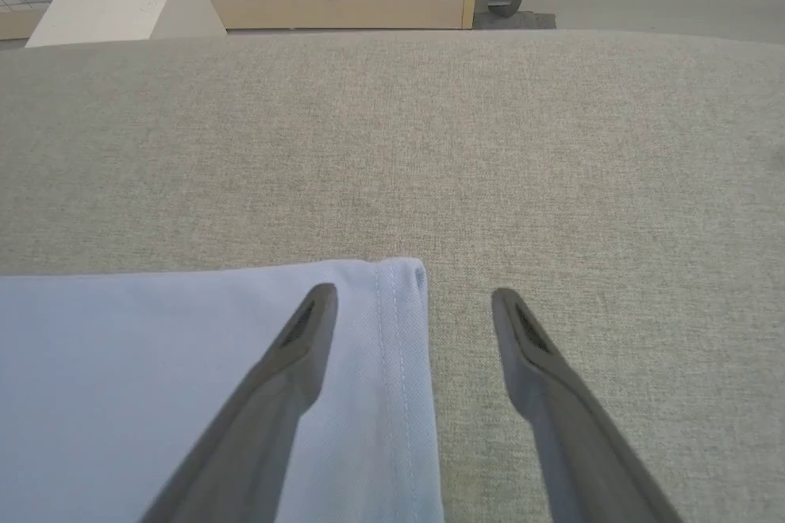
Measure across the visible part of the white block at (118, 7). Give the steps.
True size ~ 26.9 cm
Edge pixels: (45, 12), (211, 2)
Size in the image = sqrt((211 - 45)**2 + (12 - 2)**2) = 166 px
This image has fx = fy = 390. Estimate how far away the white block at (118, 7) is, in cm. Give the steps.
Depth = focal length * true size / size in the image = 390 * 26.9 / 166 = 63.2 cm
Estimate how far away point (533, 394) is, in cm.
8.2
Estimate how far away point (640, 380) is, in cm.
14.4
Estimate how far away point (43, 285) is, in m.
0.17
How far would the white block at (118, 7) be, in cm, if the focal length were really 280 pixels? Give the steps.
Depth = focal length * true size / size in the image = 280 * 26.9 / 166 = 45.4 cm
